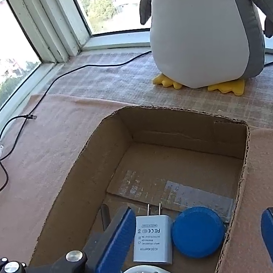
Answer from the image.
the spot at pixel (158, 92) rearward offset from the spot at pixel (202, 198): 14.9 cm
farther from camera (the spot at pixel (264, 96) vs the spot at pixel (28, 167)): the spot at pixel (28, 167)
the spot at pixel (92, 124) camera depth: 38.8 cm
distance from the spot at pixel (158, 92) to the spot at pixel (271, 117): 18.5 cm
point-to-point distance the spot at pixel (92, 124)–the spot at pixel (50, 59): 35.0 cm
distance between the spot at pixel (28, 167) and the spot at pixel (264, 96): 41.0 cm
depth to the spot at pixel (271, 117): 26.6 cm
